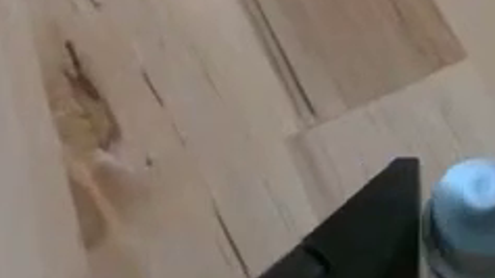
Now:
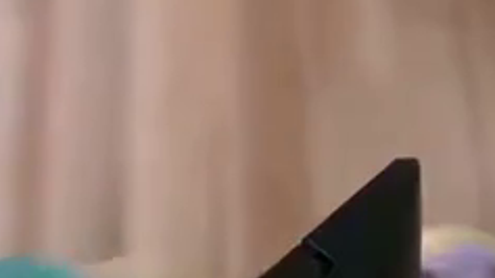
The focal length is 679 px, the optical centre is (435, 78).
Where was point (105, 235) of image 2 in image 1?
out of view
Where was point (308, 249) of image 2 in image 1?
on the gripper
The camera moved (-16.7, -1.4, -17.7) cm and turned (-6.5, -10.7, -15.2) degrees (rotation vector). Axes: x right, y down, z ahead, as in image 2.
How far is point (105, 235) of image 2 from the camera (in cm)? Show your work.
Same point in image 1: out of view, so can't triangulate
Depth by eye ≈ 32.4 cm
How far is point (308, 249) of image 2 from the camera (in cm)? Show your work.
Same point in image 1: it moves with the camera, so can't triangulate
Depth by eye ≈ 7.3 cm
